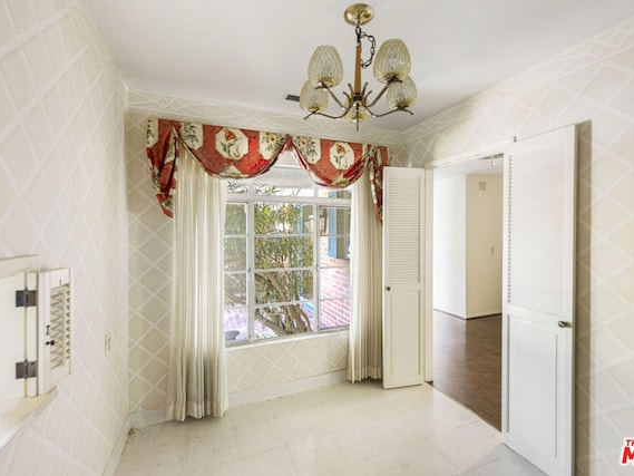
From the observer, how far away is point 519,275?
2.05 metres

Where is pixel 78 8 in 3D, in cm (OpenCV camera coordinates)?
(-111, -107, 140)

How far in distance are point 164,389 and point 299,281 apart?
1.43 meters

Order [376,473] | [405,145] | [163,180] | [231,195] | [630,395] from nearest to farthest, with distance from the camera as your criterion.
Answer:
[630,395] < [376,473] < [163,180] < [231,195] < [405,145]

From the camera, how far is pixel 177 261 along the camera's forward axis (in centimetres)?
236

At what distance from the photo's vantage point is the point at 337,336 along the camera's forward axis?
300cm

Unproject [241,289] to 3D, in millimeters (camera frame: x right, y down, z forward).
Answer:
(-700, 473, 2775)

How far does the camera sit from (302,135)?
2.78 meters

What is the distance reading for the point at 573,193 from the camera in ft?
5.71

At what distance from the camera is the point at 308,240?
3043mm

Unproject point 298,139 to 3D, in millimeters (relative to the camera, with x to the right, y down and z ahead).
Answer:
(-171, -882, 2699)

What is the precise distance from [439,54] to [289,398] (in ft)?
9.58

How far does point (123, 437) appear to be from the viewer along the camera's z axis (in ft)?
6.85

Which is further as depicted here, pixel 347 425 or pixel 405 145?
pixel 405 145

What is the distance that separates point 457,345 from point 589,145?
3.02 meters

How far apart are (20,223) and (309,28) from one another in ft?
5.19

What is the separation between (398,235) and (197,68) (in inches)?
83.0

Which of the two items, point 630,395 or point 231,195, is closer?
point 630,395

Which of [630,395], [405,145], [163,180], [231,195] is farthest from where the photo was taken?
[405,145]

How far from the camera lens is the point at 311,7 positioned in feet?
4.86

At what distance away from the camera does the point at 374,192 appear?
2938 mm

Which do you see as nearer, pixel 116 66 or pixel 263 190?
pixel 116 66

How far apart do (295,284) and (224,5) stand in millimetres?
2222
